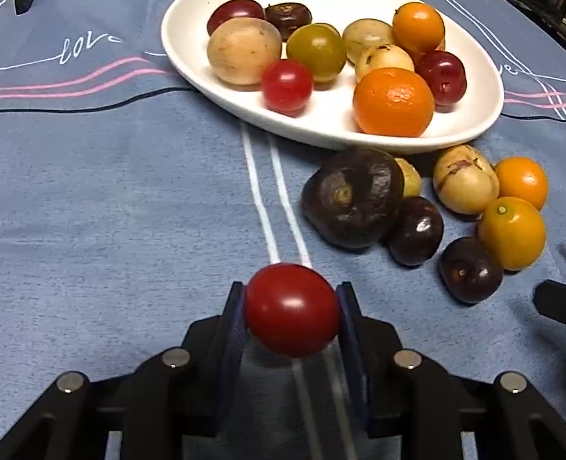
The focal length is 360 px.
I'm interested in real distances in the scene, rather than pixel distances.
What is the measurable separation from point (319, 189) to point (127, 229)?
9.0cm

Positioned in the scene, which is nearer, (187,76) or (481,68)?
(187,76)

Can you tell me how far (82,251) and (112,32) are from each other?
196 mm

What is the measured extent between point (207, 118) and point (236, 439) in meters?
0.159

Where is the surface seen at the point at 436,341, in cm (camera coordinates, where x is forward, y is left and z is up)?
(14.2, -6.8, -5.1)

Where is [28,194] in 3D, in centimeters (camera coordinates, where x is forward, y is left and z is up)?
(15.6, 13.7, 1.6)

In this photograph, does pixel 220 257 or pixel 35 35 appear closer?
pixel 220 257

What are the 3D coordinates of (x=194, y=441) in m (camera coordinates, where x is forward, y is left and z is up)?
(0.112, 0.032, -0.079)

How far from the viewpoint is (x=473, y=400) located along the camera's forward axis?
68 mm

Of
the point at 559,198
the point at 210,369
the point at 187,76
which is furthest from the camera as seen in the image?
the point at 559,198

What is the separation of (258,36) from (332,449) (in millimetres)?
209

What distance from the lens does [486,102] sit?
0.207m

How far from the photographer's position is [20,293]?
0.129 meters

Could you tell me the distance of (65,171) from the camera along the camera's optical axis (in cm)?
16.6

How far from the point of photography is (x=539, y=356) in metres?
0.139

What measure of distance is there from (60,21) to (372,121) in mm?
311

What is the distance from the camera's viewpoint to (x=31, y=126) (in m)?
0.179

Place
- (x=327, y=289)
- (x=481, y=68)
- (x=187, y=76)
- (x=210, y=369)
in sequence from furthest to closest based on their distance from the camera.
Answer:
(x=481, y=68)
(x=187, y=76)
(x=327, y=289)
(x=210, y=369)

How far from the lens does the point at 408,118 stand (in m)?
0.171

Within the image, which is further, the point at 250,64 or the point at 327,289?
the point at 250,64

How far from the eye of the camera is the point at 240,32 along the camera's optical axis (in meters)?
0.182

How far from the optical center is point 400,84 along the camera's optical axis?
0.169 meters

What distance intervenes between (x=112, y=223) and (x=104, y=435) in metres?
0.110
